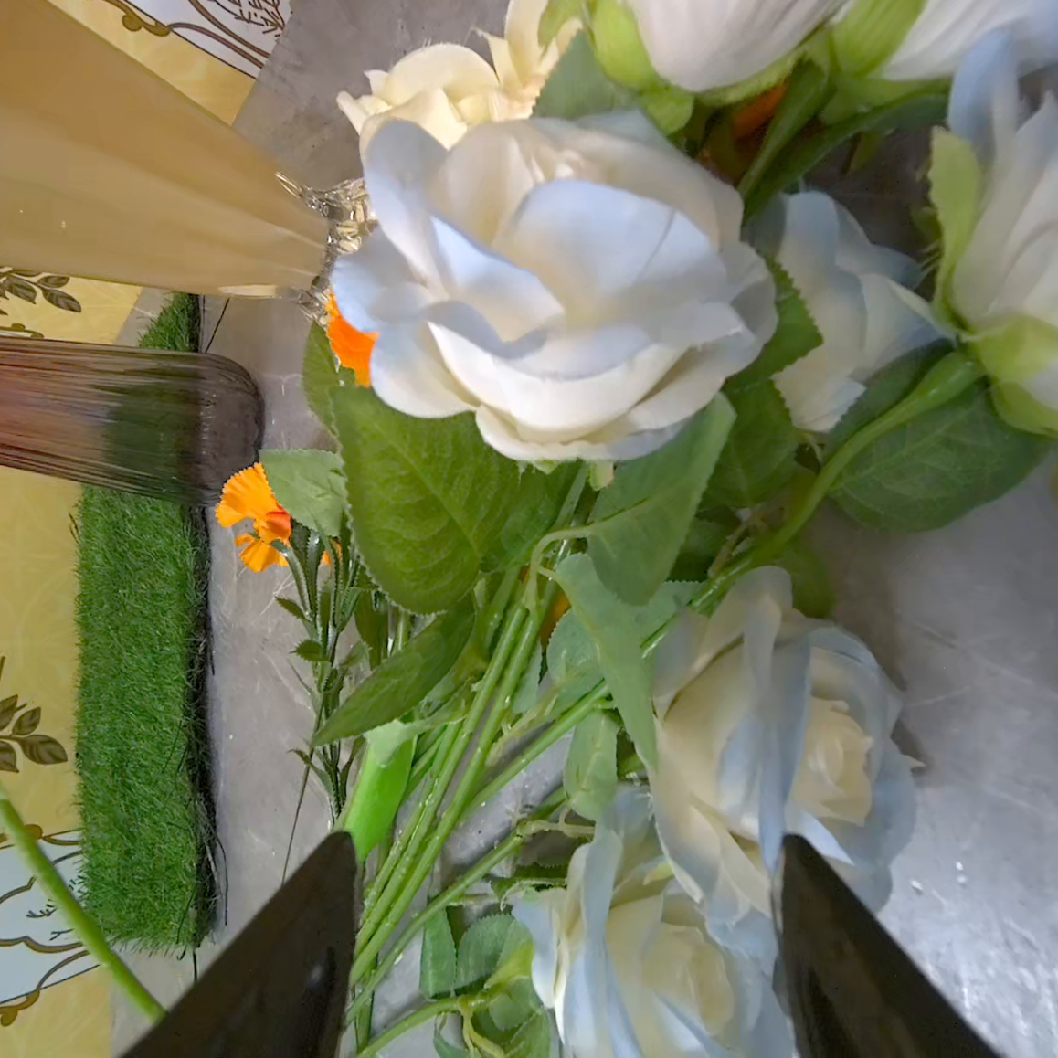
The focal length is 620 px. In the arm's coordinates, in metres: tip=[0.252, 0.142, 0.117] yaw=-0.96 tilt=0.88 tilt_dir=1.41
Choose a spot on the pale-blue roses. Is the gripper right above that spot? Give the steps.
Pale-blue roses: at (769, 723)
Spot straight below the gripper: (724, 781)
Error right in the image ~ 0.009 m
Error up in the image ~ 0.012 m
Image right, in the arm's axes = (cos(yaw), sin(yaw)) = (cos(-0.96), sin(-0.96)) = (0.574, -0.819)
Image up, in the arm's axes = (-sin(yaw), cos(yaw)) = (0.819, 0.574)
Move = error right * image right + error up * image up = 0.009 * (0.574, -0.819) + 0.012 * (0.819, 0.574) = (0.015, 0.000) m
Goal = tip + move = (0.252, 0.142) + (0.015, 0.000) = (0.267, 0.142) m
Distance to move = sqrt(0.015**2 + 0.000**2) = 0.015 m
Lined up (within 0.02 m)? 0.015 < 0.02, so yes
